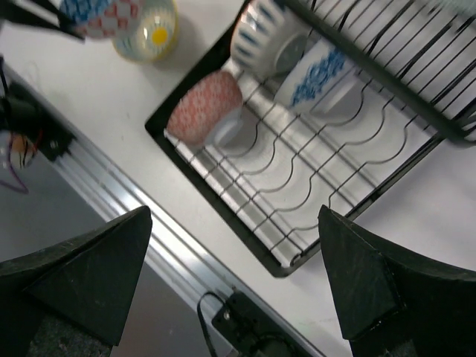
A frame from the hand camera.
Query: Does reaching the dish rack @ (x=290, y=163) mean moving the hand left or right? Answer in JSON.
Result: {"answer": "right"}
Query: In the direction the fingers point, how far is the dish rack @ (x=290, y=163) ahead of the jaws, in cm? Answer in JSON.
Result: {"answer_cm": 19.5}
